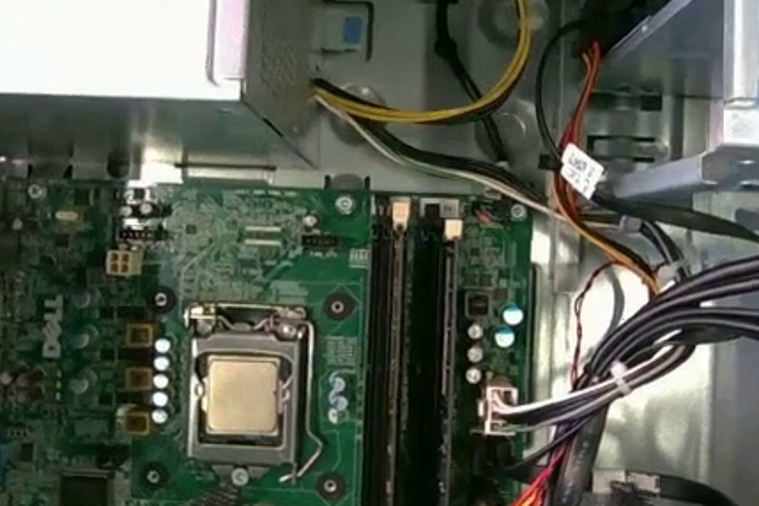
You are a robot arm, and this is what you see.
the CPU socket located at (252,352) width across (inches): 1.9
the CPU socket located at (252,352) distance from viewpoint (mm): 290
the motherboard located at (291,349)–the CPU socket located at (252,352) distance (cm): 1.6
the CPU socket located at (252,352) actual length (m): 0.069
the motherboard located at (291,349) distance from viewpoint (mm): 290
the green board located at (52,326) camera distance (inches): 11.7
